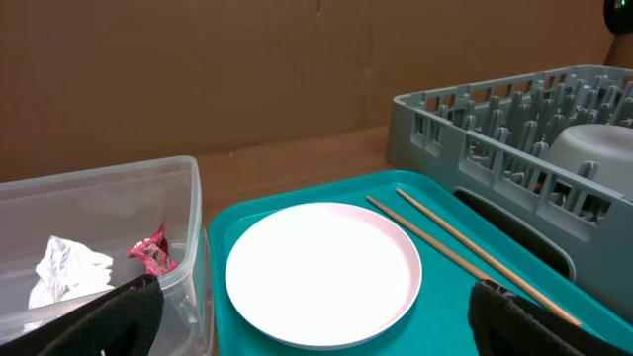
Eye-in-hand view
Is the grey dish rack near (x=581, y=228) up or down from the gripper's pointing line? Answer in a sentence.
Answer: To aim directly at the grey dish rack near (x=581, y=228), the end effector must shift, in its own frame, down.
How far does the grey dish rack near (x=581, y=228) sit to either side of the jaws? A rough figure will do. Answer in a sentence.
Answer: In the left-right direction, the grey dish rack is displaced from the claw by 0.23 m to the right.
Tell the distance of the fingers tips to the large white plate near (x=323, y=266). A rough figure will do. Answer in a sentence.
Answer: The gap between the jaw tips and the large white plate is about 0.24 m.
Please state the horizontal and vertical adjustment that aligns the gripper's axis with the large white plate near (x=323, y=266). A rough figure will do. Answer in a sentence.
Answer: The in-plane displacement from the gripper axis to the large white plate near (x=323, y=266) amounts to 0.01 m to the right and 0.15 m down.
